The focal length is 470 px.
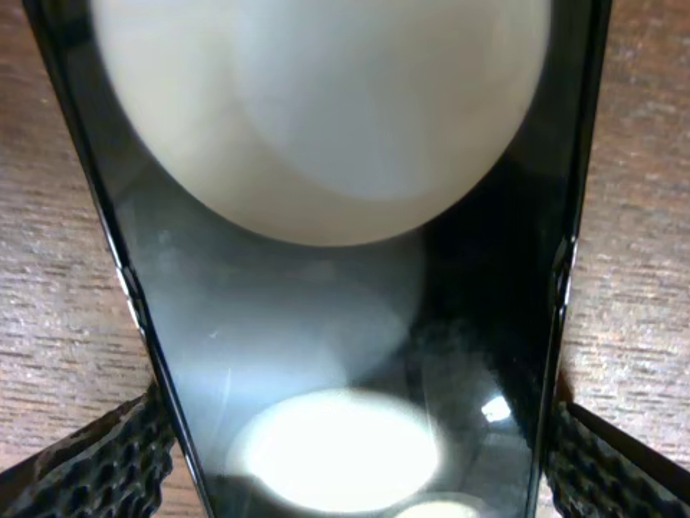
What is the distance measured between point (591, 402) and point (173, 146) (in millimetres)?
90

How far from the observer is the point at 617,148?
0.069 m

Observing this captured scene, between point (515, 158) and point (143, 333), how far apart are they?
0.072 m

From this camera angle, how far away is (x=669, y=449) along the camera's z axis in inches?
3.78

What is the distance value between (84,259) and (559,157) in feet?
0.263

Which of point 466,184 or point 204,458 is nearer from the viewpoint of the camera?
point 466,184

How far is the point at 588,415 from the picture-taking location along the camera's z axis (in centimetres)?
8.5

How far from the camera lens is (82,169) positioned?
7.5 cm

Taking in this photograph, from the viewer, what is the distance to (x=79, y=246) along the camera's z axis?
8.1cm

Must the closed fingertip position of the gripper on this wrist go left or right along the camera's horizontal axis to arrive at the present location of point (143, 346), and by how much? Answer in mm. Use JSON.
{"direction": "left", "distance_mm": 42}

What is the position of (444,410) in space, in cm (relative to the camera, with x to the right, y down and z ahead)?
(2.0, 3.0, 9.2)

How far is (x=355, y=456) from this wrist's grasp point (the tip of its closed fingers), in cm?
0.9

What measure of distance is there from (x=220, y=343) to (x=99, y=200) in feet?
0.104

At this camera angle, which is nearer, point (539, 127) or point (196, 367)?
point (539, 127)

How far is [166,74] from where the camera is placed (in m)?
0.065

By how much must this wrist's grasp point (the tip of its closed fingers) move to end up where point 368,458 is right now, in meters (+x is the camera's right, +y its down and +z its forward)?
(0.001, 0.008, 0.004)

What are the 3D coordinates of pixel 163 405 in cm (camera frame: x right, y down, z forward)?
(-3.6, 2.9, 9.5)

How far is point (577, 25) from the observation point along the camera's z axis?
61 mm

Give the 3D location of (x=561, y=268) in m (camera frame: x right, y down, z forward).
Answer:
(0.037, 0.002, 0.078)

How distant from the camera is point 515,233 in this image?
7.5 centimetres

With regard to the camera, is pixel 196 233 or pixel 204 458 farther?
pixel 204 458

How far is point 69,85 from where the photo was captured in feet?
0.224

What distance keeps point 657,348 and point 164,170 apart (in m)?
0.093

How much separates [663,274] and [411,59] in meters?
0.057

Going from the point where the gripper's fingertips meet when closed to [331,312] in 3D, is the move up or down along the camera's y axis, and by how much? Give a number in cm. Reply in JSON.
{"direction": "up", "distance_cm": 2.4}
